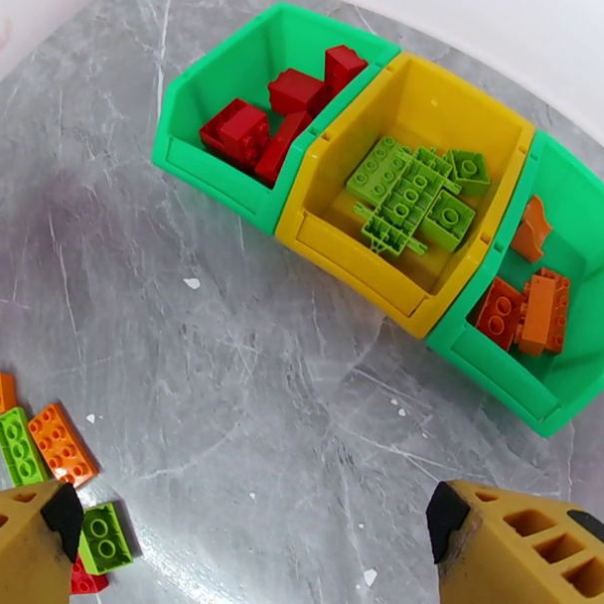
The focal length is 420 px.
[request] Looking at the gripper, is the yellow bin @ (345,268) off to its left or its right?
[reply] right
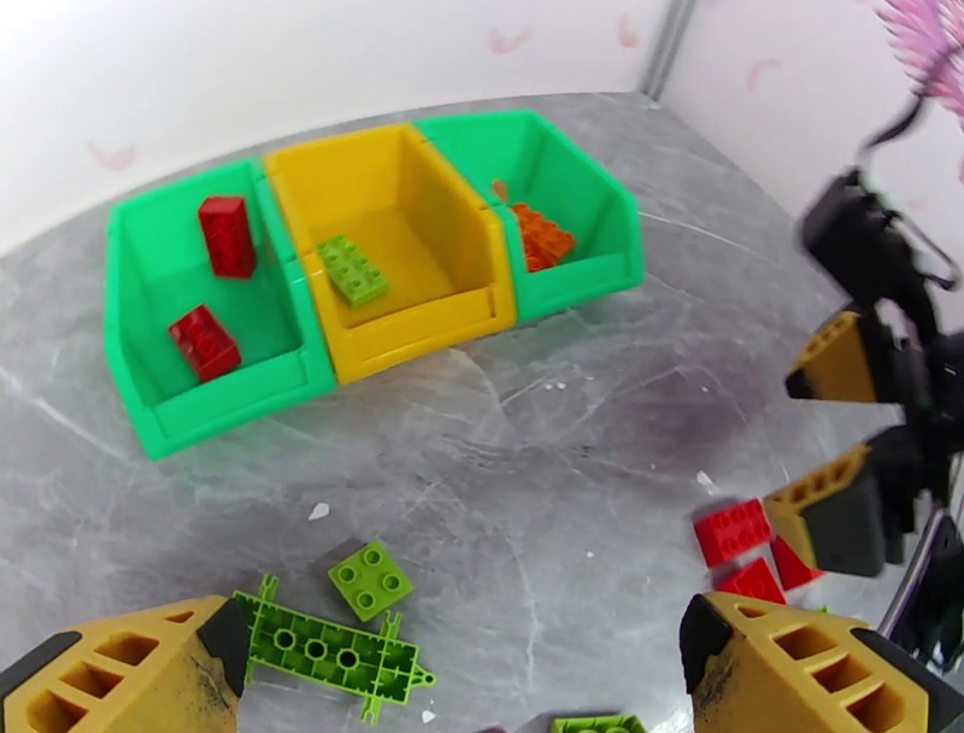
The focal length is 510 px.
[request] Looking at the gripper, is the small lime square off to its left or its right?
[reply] left
